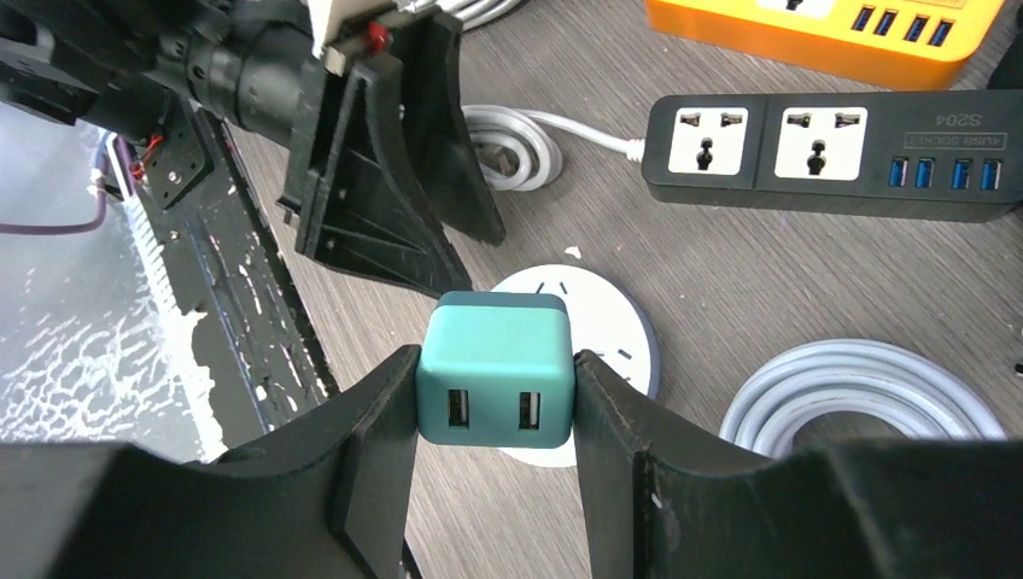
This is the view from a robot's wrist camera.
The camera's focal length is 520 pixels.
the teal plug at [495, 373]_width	3.7 cm
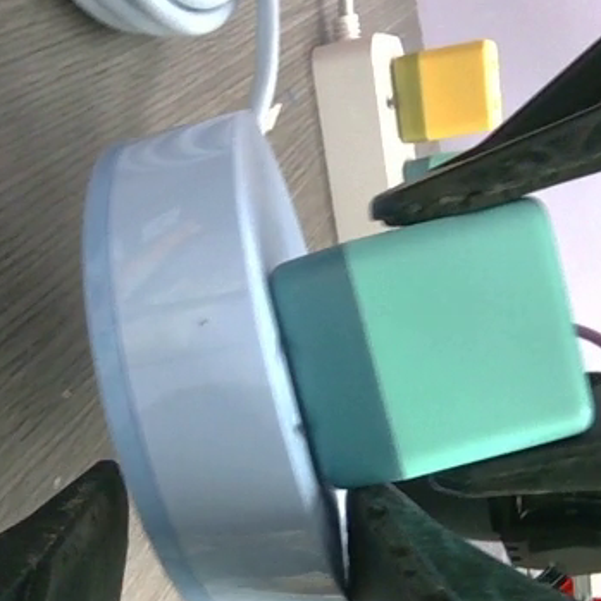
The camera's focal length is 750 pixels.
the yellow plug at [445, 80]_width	4.8 cm
